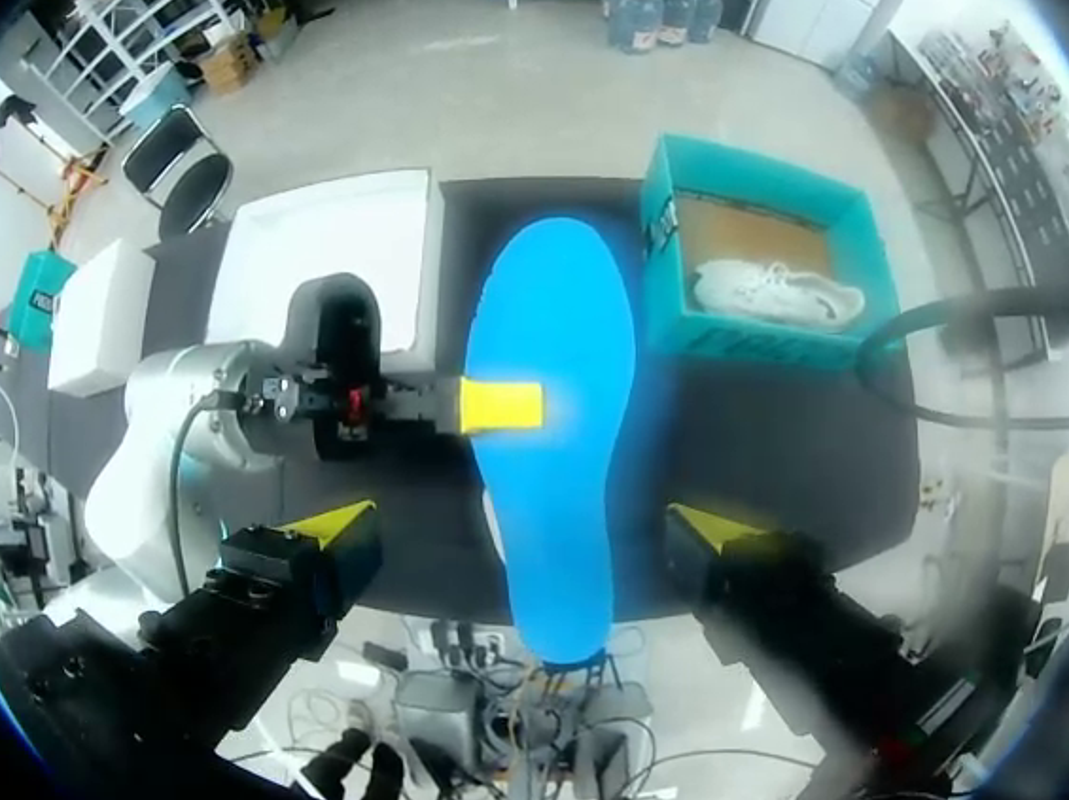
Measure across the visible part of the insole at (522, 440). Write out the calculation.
Physical size ≈ 7.3 cm
Endpoints: (472, 440), (615, 440)
Apparent size = 615 - 472 = 143 px
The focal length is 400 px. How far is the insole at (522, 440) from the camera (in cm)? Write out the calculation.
Distance = focal length × physical size / apparent size = 400 × 7.3 / 143 = 20.4 cm
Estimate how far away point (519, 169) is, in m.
1.532
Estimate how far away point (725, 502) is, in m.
0.517
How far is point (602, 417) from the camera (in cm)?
19.4
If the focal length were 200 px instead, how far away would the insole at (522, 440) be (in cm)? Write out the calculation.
Distance = focal length × physical size / apparent size = 200 × 7.3 / 143 = 10.2 cm
